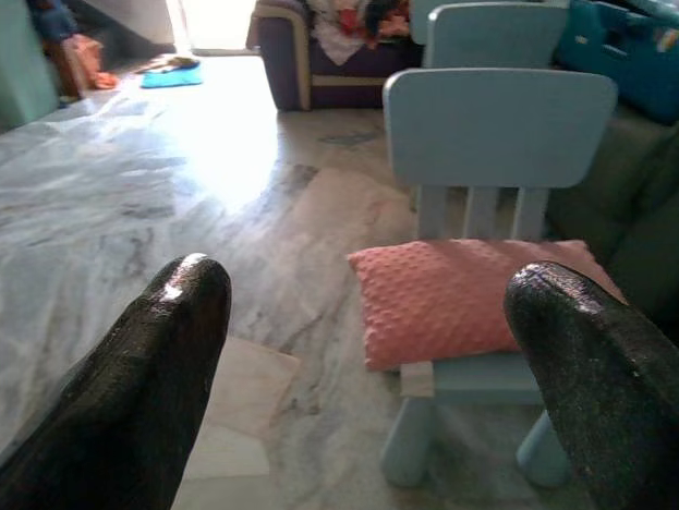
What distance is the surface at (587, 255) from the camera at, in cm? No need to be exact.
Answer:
78 centimetres
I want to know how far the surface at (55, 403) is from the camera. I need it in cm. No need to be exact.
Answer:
6 centimetres
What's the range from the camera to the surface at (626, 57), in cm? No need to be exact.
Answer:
109 centimetres
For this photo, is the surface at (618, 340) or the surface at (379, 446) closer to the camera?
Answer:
the surface at (618, 340)
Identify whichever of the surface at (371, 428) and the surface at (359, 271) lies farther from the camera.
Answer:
the surface at (371, 428)
